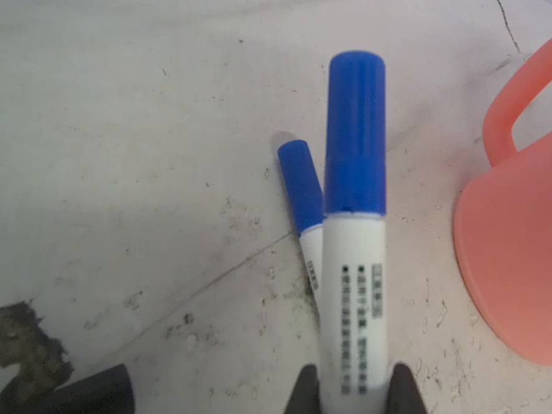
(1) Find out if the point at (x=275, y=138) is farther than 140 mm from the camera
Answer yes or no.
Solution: Yes.
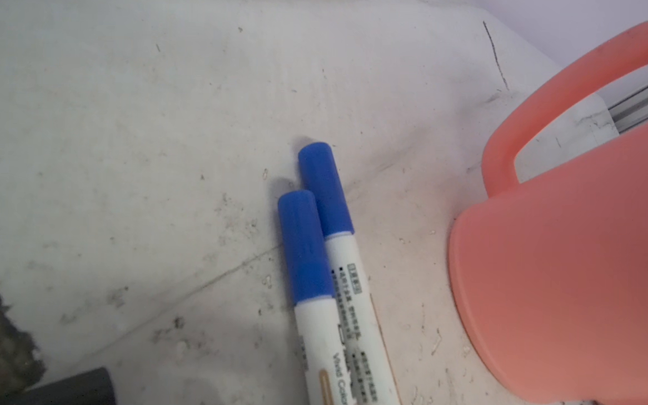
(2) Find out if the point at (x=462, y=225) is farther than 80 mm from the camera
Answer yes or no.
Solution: Yes.
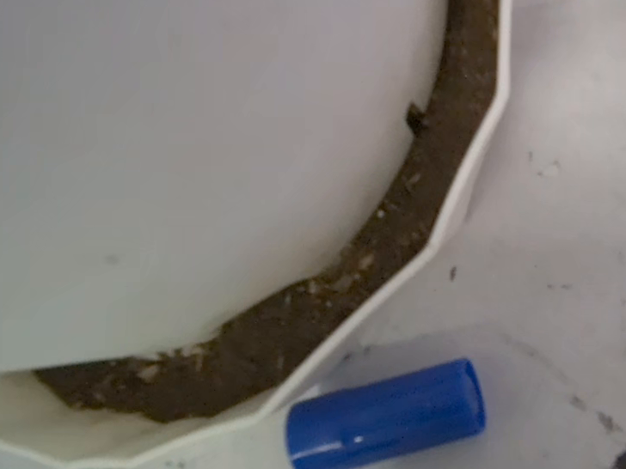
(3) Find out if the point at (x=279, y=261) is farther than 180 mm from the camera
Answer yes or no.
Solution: No.
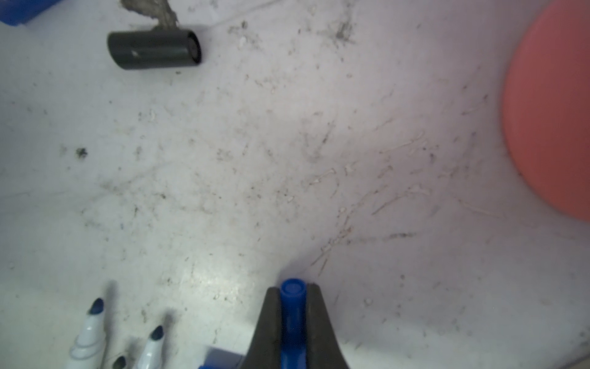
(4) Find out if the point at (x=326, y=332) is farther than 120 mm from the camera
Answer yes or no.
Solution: No.
